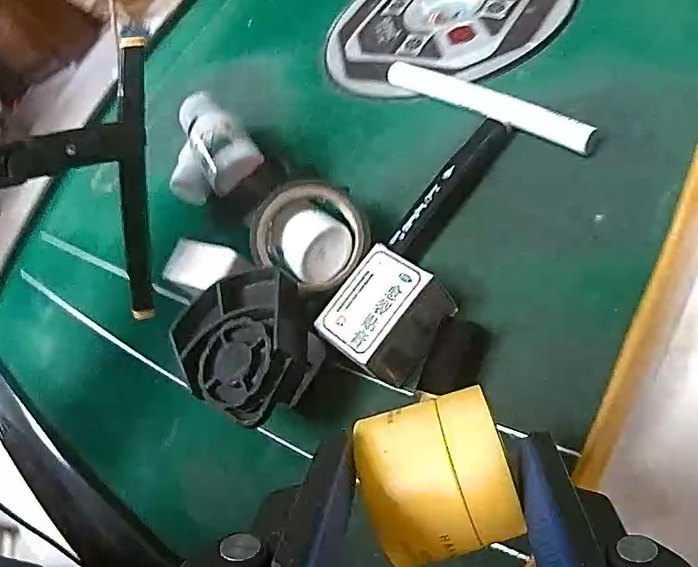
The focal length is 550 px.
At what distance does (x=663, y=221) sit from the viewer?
0.214m

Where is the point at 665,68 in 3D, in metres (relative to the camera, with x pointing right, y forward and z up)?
(0.170, 0.250, 0.124)

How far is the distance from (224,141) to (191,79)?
0.733 feet

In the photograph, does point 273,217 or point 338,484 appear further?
point 273,217

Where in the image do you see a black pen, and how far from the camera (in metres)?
(451,182), 0.263 metres

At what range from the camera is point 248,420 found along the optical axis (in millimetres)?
219

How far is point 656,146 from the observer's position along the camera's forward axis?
9.18 inches

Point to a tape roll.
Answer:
(309, 226)

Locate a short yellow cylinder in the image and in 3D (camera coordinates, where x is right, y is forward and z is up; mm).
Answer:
(442, 478), at (19, 111, -42)

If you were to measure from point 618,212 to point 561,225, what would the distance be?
0.028 m

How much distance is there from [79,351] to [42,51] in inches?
146.59

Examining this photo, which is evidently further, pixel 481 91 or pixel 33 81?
pixel 33 81

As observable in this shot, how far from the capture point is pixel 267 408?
0.718ft

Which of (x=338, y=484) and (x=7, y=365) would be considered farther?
(x=7, y=365)

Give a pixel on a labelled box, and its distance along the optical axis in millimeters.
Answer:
[384, 310], 222 millimeters

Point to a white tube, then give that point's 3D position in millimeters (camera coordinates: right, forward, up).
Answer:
(495, 107), at (76, 278, 97)

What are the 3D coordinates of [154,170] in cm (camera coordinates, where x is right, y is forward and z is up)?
(-16.9, 44.3, 9.7)

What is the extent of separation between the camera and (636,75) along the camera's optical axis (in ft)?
0.844

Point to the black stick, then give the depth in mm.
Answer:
(134, 217), 261 mm

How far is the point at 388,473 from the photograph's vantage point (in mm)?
114

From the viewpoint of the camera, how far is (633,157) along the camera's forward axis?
0.236 metres

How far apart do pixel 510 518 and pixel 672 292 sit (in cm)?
11.2

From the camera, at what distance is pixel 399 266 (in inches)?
8.97
